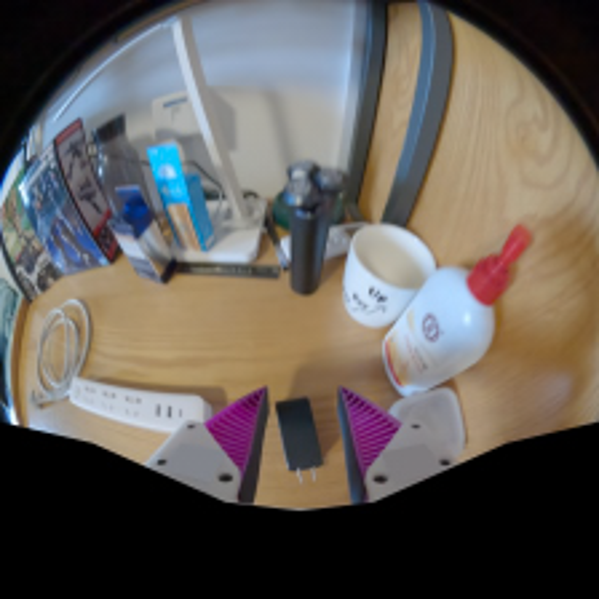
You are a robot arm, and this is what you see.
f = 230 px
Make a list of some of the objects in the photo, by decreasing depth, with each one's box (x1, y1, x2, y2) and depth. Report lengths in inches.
1. white desk lamp: [53, 13, 267, 262]; 13.1 in
2. white power strip: [281, 222, 369, 259]; 12.8 in
3. white cup: [342, 225, 436, 329]; 9.7 in
4. blue box: [147, 142, 214, 251]; 8.9 in
5. white power strip: [70, 377, 211, 433]; 7.2 in
6. white pump bottle: [382, 225, 529, 396]; 5.4 in

